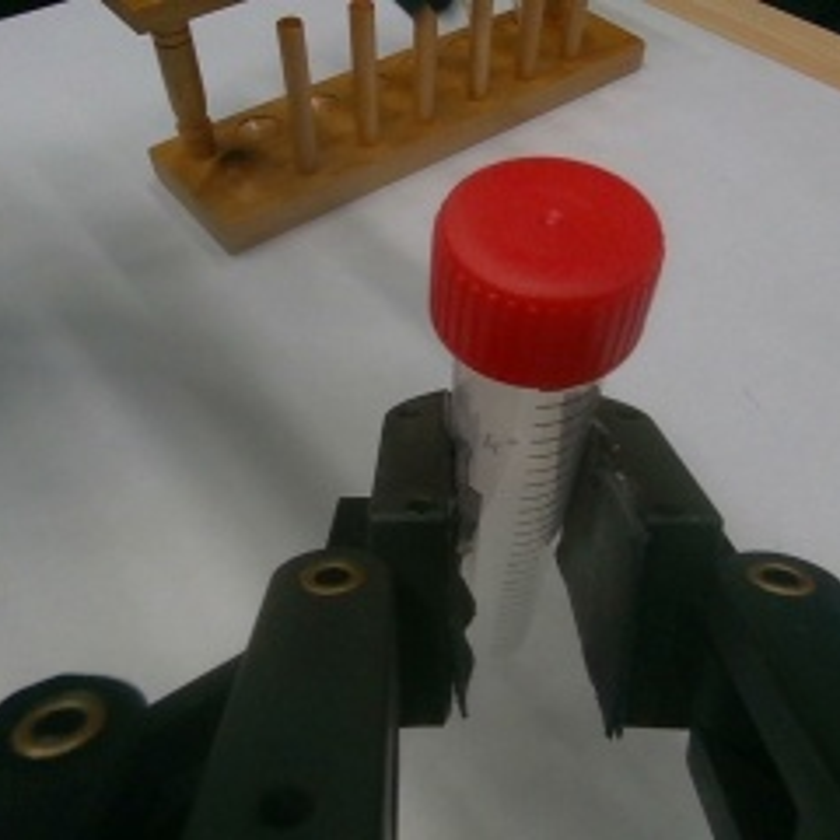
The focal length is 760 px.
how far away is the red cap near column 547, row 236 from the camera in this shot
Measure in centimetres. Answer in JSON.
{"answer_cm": 5.5}
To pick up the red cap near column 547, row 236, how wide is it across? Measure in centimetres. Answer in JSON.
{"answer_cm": 1.6}
